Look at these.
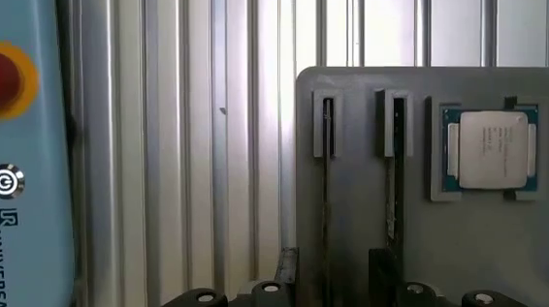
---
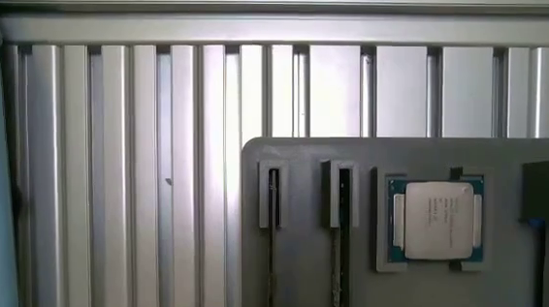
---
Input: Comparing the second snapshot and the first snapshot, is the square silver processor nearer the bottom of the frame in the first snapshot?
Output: no
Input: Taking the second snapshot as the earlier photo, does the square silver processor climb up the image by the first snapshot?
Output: yes
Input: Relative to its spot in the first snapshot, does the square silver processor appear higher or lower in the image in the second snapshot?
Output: lower
